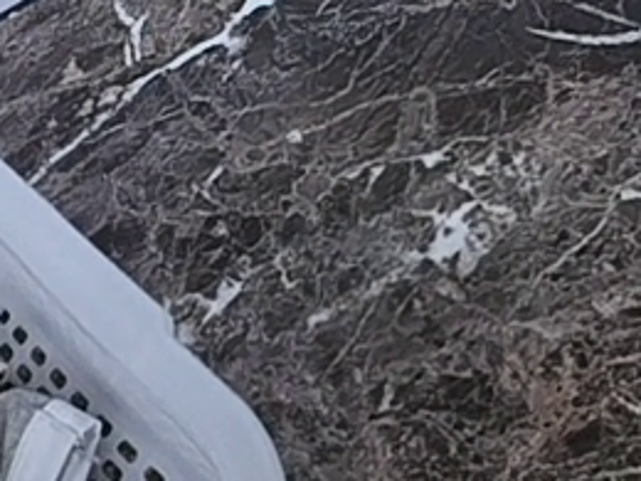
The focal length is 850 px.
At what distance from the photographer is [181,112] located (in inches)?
14.74

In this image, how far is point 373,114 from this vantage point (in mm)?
335

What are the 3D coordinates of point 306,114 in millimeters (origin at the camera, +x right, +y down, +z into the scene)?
(-6, -52, 347)

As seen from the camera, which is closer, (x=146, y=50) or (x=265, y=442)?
(x=265, y=442)

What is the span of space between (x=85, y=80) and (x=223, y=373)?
0.182m

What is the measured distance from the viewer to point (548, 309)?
274mm

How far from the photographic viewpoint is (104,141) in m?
0.384

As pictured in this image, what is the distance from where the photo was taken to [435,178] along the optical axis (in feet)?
1.022

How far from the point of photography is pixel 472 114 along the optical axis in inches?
12.53

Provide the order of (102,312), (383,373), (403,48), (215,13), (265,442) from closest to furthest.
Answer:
(265,442)
(102,312)
(383,373)
(403,48)
(215,13)

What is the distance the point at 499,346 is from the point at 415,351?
29 mm

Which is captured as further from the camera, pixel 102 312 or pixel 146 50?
pixel 146 50

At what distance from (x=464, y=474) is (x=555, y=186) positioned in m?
0.107

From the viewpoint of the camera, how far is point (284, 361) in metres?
0.301

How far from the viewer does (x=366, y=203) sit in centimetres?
31.8

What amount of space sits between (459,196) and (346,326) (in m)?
0.063

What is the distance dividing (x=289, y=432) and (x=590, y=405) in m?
0.102

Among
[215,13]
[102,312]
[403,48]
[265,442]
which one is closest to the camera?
[265,442]

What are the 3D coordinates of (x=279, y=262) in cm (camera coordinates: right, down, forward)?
(-1.5, 0.8, 32.0)

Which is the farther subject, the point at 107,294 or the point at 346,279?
the point at 346,279

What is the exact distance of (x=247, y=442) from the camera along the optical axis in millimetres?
178

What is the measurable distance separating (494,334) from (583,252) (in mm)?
41

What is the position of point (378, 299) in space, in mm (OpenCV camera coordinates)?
(20, 21, 298)
